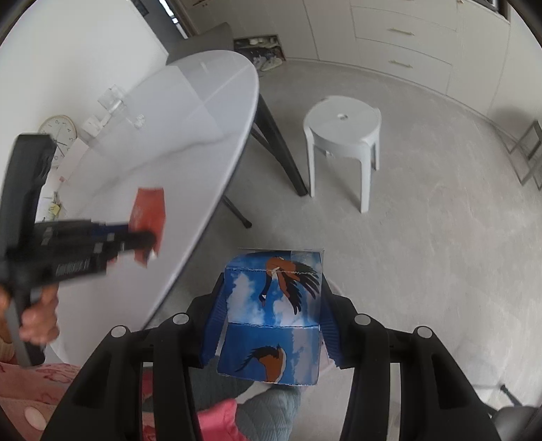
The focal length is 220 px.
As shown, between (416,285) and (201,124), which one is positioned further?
(416,285)

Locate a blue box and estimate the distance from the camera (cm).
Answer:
(272, 316), 9.8 cm

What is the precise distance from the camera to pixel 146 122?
0.503 metres

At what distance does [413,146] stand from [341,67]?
110.2 cm

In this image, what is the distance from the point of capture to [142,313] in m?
0.253

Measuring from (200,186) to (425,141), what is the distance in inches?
53.33

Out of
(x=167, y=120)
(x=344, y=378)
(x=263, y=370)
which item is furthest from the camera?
(x=344, y=378)

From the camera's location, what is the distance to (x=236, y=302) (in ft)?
0.344

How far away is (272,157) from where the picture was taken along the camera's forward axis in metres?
1.290

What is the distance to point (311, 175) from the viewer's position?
3.099ft

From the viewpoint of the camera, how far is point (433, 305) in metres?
0.704

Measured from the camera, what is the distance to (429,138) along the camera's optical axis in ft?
3.358

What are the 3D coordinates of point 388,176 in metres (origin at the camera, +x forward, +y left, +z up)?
(1.018, -0.630, 0.239)

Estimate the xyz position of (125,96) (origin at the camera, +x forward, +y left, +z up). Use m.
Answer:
(0.748, 0.709, 0.613)

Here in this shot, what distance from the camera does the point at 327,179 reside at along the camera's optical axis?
1121 mm

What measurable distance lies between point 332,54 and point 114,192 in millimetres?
2000

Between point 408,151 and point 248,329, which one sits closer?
point 248,329

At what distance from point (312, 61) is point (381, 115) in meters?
1.024
